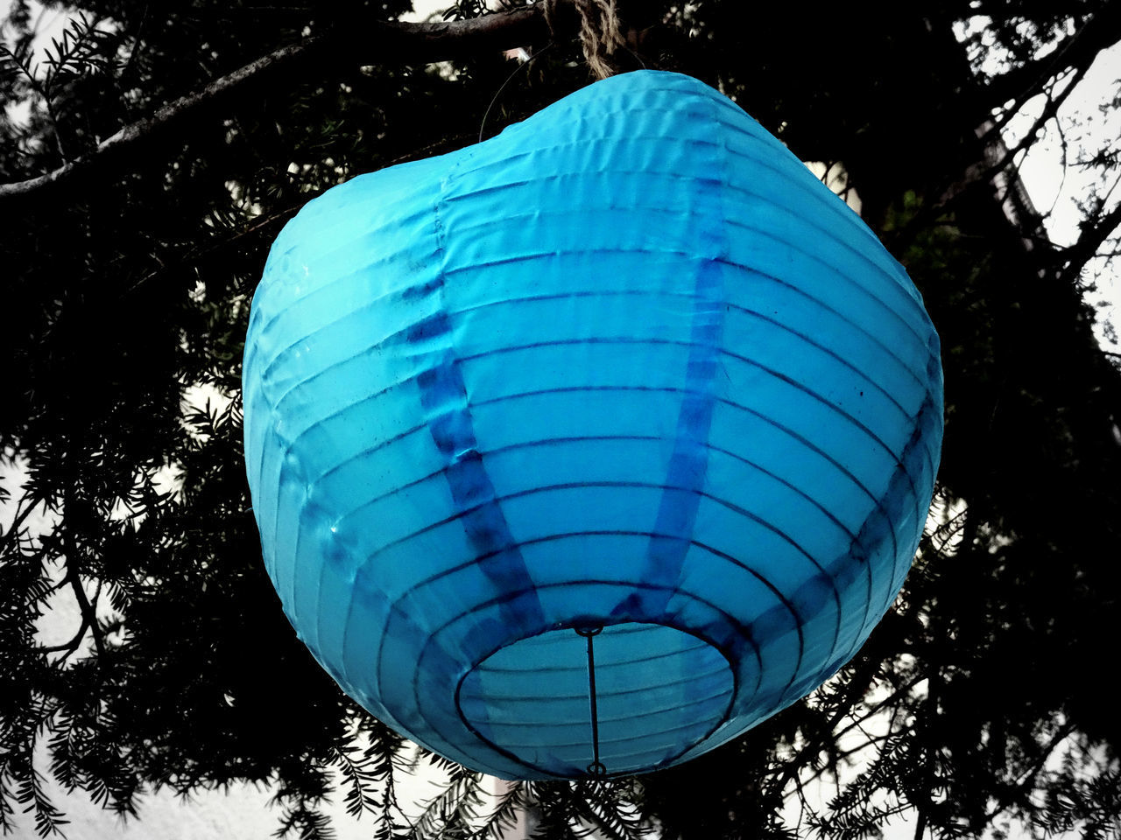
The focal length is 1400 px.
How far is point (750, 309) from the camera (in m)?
0.566
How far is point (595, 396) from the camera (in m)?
0.549
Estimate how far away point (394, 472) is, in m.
0.567
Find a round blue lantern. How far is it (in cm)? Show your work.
Location: (587, 435)
Edges: (278, 591), (900, 272)
Span in pixels = sqrt((900 - 278)^2 + (591 - 272)^2) = 699 px
Physical span ≈ 29.0 cm
Depth = focal length * physical span / span in pixels = 1400 * 29.0 / 699 = 58.1 cm
